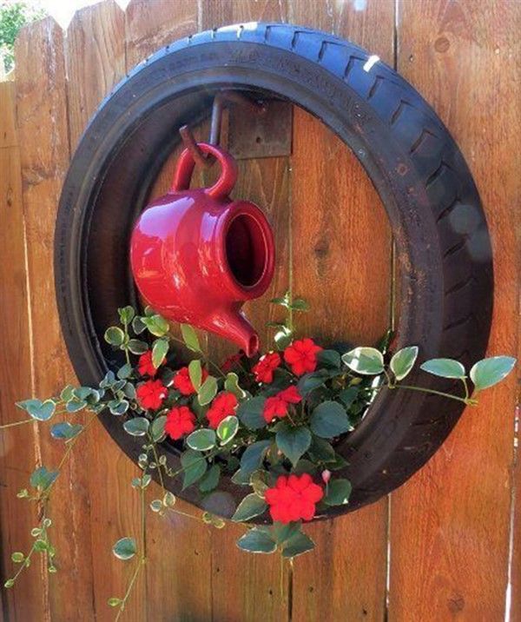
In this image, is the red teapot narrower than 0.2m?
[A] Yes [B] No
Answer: [A]
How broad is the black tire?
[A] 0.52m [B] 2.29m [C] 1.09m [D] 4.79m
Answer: [A]
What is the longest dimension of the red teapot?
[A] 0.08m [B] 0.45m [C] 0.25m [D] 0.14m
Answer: [C]
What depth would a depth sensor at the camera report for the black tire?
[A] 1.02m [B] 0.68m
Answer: [A]
